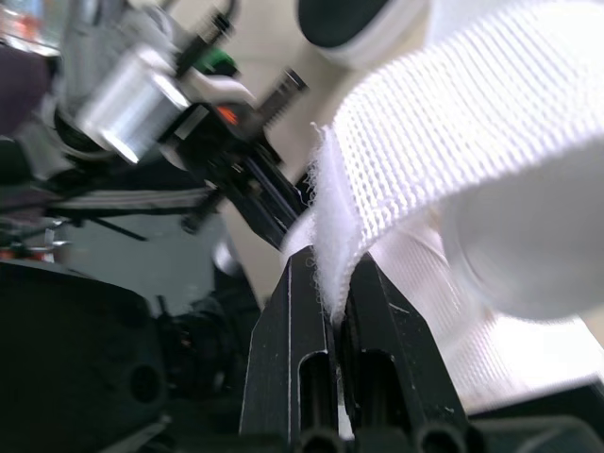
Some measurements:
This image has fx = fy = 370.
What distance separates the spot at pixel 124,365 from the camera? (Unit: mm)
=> 292
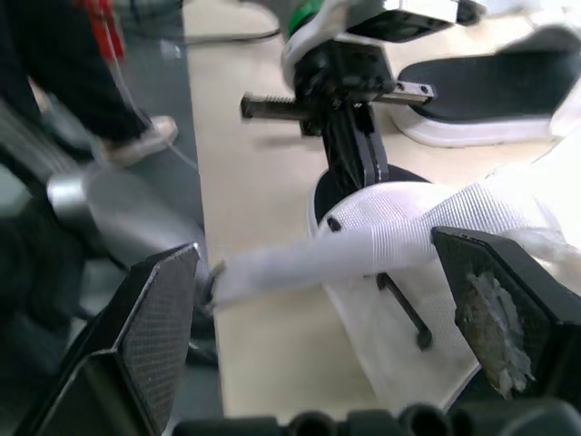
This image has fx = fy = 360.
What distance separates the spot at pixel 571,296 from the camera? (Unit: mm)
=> 62
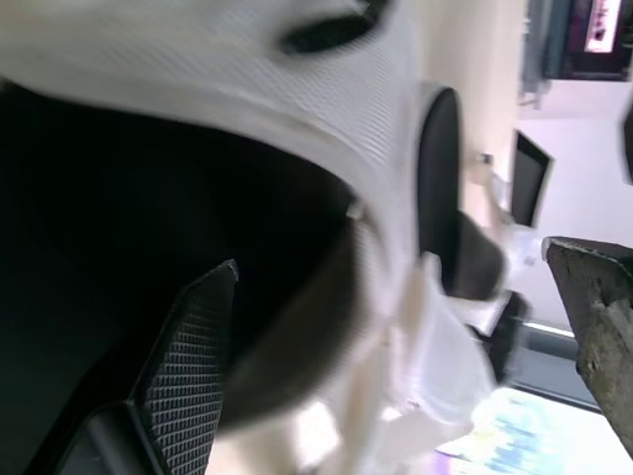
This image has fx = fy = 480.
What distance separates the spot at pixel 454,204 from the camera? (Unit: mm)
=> 311
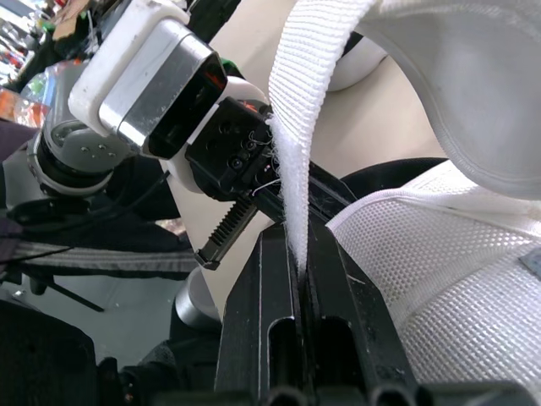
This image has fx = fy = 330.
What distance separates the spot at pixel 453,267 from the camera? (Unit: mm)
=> 88
